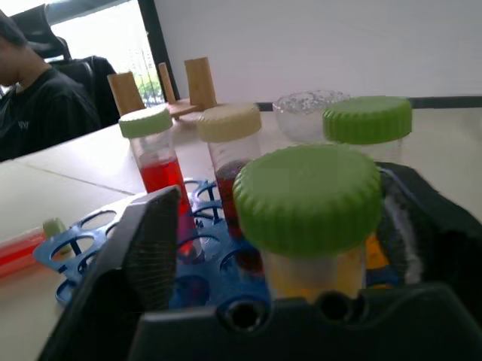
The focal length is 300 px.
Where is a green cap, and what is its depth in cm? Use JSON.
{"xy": [309, 199], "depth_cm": 6.3}
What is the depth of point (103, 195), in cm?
40.2
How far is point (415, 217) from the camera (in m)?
0.071
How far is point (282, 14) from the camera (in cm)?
67.1
